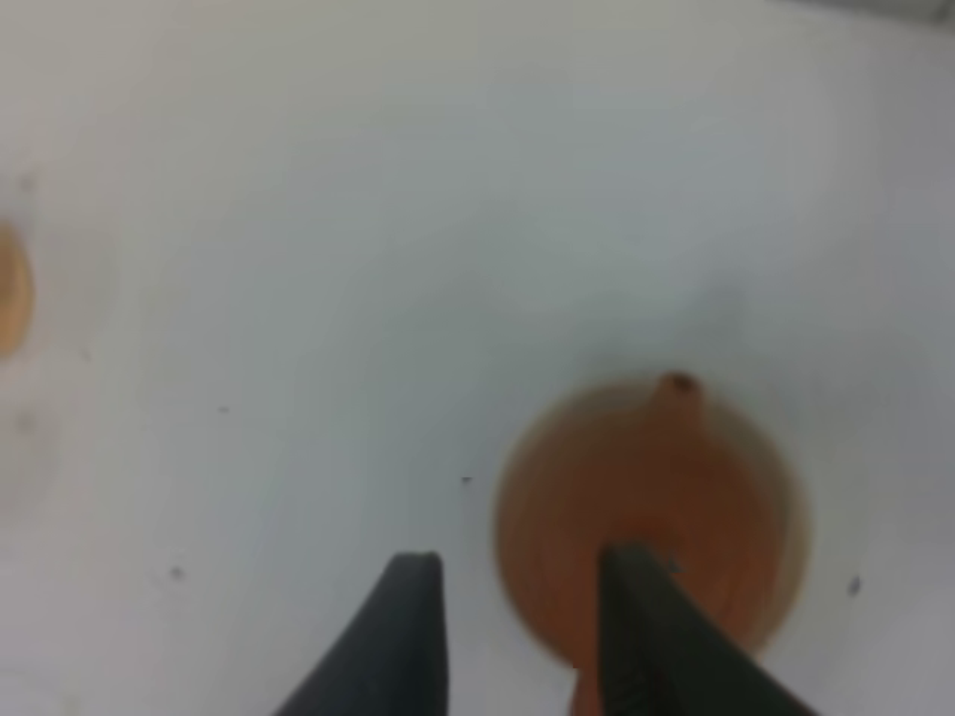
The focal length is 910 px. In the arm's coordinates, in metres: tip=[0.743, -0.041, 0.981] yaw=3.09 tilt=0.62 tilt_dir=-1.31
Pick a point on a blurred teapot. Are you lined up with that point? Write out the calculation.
Blurred teapot: at (658, 500)
Where the gripper would land, going straight down: (588, 551)
Gap right in the image ≈ 0.023 m
Gap up in the image ≈ 0.017 m
Image right, in the arm's axes = (cos(yaw), sin(yaw)) = (cos(3.09), sin(3.09)) = (-0.999, 0.052)
Image up, in the arm's axes = (-sin(yaw), cos(yaw)) = (-0.052, -0.999)
Move = gap right · image right + gap up · image up = 0.023 · (-0.999, 0.052) + 0.017 · (-0.052, -0.999) = (-0.024, -0.016) m
Target = tip + move = (0.743, -0.041) + (-0.024, -0.016) = (0.719, -0.057) m
Distance to move = √((-0.024)² + (-0.016)²) = 0.029 m
Lined up (within 0.02 m)? 0.029 ≥ 0.02, so no
